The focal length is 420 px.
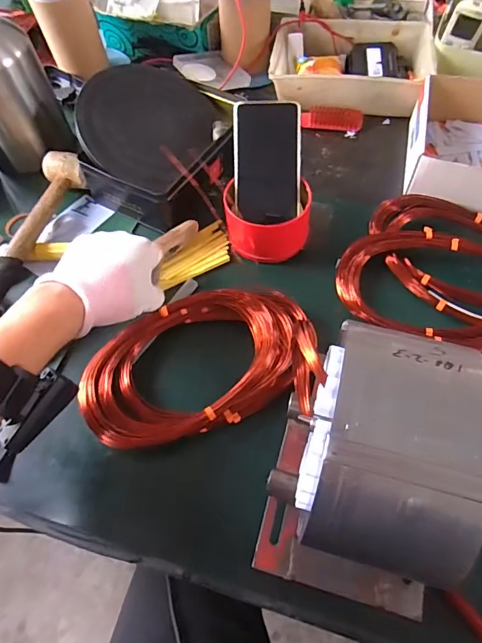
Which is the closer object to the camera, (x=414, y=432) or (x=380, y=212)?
(x=414, y=432)

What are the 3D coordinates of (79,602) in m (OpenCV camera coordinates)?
(-0.386, 0.674, 1.066)

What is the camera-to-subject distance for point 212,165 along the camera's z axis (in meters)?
0.573

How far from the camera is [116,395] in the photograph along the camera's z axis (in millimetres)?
439

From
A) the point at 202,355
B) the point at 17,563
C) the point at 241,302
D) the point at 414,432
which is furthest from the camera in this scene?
the point at 17,563

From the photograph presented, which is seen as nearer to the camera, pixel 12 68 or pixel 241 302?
pixel 241 302

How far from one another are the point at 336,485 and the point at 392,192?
47.3cm

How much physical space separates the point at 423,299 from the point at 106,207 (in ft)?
1.424

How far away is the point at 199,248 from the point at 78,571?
37.99 inches

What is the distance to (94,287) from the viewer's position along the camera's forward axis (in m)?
0.370

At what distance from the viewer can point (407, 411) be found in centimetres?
22.7

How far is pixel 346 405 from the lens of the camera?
23.3 cm

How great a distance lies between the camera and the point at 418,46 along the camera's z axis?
691mm

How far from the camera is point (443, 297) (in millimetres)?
485

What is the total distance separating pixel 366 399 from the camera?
0.761ft

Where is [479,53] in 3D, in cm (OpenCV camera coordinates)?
(36.2, -40.9, 61.4)

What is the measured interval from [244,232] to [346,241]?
136mm

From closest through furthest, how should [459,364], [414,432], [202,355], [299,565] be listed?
[414,432] → [459,364] → [299,565] → [202,355]

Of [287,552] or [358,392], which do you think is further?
[287,552]

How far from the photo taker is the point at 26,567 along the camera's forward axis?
43.41 inches

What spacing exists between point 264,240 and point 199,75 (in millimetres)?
374

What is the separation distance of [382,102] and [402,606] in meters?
0.645

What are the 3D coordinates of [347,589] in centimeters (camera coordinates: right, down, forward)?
(8.4, 21.1, 34.0)
